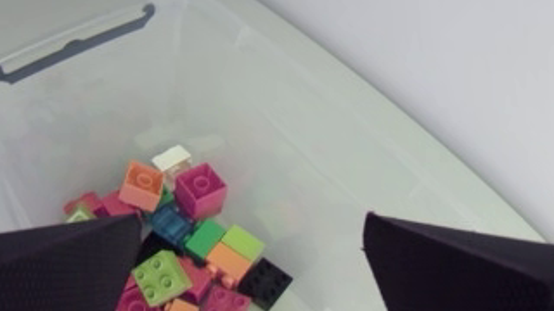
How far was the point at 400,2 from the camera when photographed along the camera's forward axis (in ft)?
1.398

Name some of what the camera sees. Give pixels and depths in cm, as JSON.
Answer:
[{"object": "bricks", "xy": [191, 261], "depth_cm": 29.4}]

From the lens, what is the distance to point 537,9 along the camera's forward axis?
1.016 feet

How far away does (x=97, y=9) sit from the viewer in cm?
50.9

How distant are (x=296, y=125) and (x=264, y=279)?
0.443ft

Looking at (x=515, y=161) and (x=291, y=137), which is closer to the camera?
(x=291, y=137)

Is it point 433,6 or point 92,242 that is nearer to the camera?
point 92,242

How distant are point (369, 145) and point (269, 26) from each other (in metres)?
0.387

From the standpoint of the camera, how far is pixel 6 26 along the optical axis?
17.98 inches

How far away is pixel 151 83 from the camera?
0.972ft

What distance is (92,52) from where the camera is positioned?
240 mm

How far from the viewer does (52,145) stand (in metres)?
0.260

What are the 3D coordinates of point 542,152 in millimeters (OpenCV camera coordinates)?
(305, 4, 379)

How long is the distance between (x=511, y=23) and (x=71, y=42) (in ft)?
1.312

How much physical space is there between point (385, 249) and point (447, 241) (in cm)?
2.9

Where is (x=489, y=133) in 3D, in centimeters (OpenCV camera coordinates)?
(25.5, -2.1, 42.4)

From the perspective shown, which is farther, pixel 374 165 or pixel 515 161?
pixel 515 161

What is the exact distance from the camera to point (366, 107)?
48.0 centimetres
